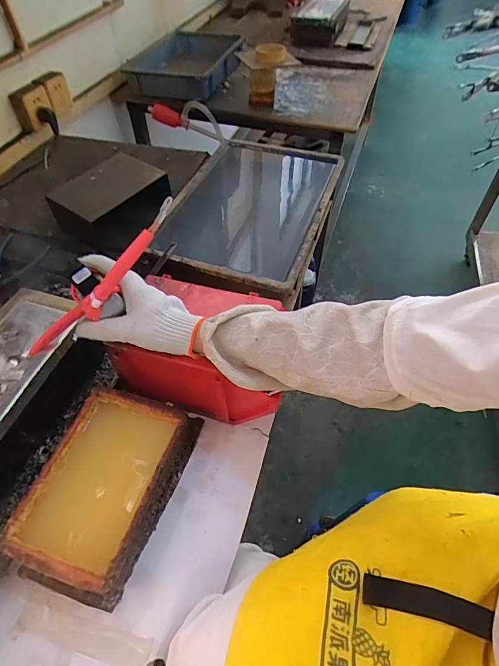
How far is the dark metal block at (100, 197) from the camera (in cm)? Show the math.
Opposite edges: (70, 236), (146, 162)
True span ≈ 22.2 cm
Span in the image = sqrt((146 - 70)^2 + (236 - 162)^2) = 106 px
Focal length ≈ 390 px
Distance = focal length * true span / span in the image = 390 * 22.2 / 106 = 81.7 cm
